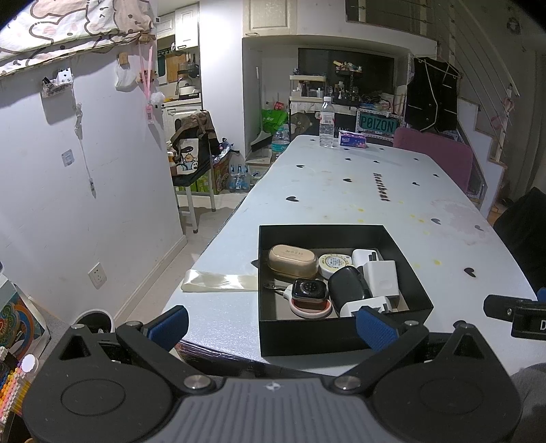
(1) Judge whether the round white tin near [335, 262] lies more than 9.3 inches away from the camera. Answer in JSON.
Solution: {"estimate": true}
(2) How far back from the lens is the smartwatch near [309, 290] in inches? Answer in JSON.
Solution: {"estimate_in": 12.9}
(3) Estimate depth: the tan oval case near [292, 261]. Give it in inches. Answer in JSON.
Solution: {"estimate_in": 13.8}
